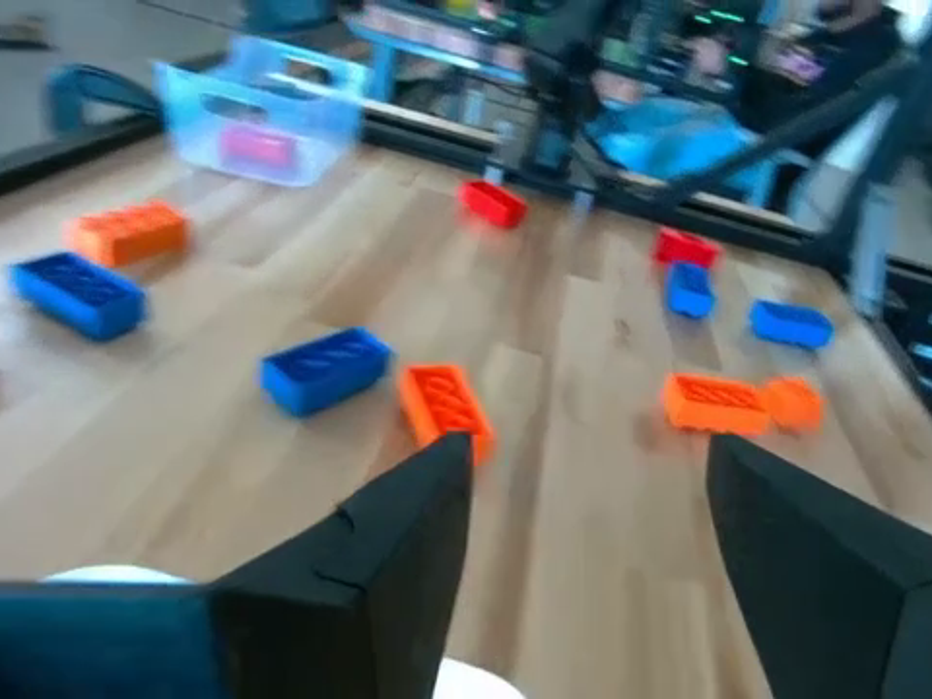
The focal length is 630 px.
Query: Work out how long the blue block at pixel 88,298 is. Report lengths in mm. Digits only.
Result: 71
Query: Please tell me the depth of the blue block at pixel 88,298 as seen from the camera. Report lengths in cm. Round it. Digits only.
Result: 34
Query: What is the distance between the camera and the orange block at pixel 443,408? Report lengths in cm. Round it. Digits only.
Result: 34
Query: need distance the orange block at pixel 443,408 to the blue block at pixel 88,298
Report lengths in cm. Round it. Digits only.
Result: 21
